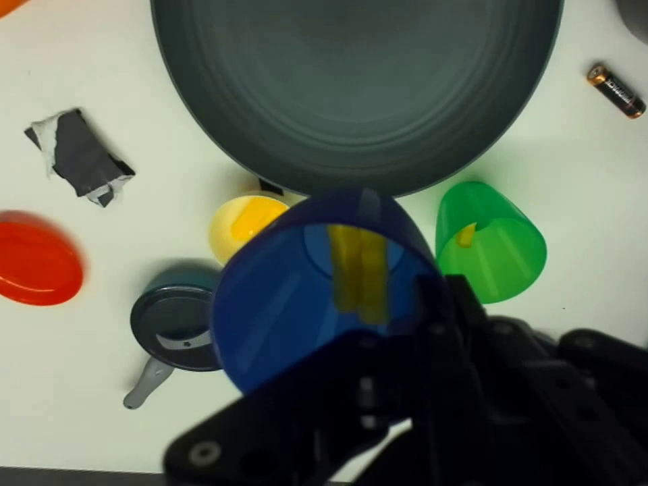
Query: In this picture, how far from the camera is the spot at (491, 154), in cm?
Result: 38.7 cm
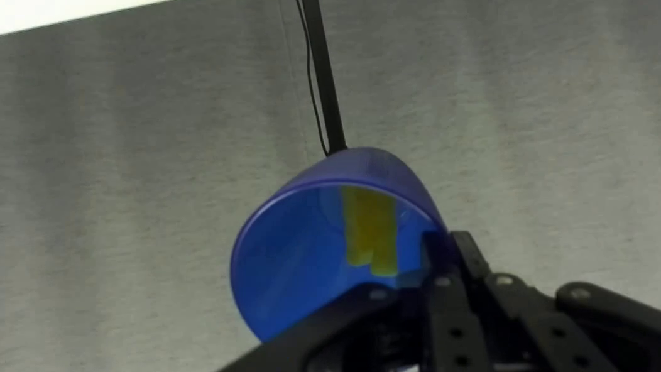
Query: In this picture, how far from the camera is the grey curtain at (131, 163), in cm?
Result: 108.9 cm
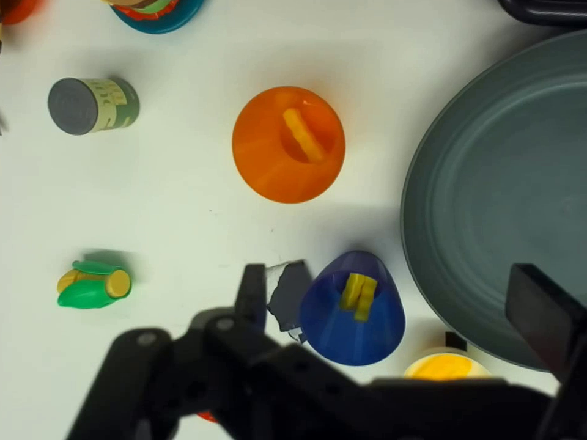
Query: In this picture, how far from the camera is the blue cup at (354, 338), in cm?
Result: 36.0 cm
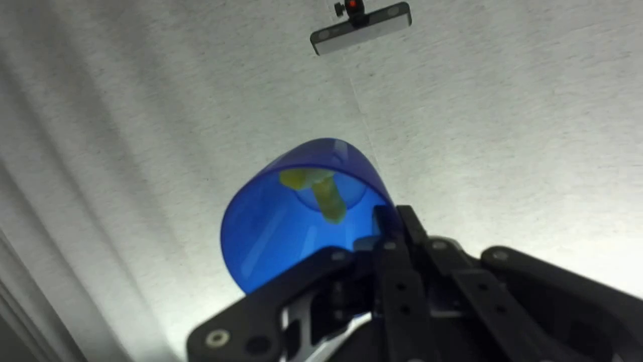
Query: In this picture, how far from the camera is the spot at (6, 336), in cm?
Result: 149.9 cm
